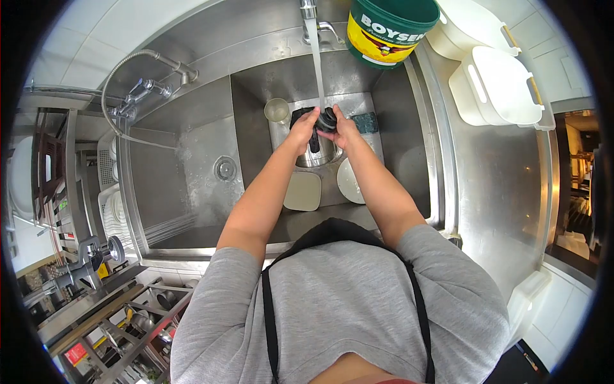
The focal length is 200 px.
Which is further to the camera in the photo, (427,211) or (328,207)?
(328,207)

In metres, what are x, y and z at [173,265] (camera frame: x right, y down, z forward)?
(-0.426, 0.226, 0.498)

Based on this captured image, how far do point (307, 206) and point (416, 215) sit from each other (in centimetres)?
51.2

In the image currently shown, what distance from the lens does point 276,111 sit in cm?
73.9

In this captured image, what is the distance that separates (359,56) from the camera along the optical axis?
374 mm

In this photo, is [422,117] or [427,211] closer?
[422,117]

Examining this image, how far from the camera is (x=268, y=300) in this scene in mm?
188

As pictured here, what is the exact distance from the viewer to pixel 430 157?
16.26 inches

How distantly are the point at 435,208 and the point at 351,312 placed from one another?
39.9 centimetres

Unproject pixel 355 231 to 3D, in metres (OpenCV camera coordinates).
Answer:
(0.069, 0.052, 0.268)

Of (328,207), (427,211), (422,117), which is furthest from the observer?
(328,207)

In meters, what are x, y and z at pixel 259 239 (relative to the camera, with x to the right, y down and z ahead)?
(-0.073, 0.069, 0.294)

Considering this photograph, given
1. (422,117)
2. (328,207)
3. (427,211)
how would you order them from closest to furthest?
(422,117) → (427,211) → (328,207)

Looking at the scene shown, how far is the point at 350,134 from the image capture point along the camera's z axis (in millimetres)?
415

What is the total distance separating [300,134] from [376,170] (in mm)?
169

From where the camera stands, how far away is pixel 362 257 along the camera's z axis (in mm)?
221

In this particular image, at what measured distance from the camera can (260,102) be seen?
25.58 inches

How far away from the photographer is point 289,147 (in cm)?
38.0

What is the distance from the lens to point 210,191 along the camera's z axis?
2.596 feet

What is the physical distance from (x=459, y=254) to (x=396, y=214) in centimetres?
13.9

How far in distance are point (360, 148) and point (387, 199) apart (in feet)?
0.429

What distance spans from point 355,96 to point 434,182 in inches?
20.62
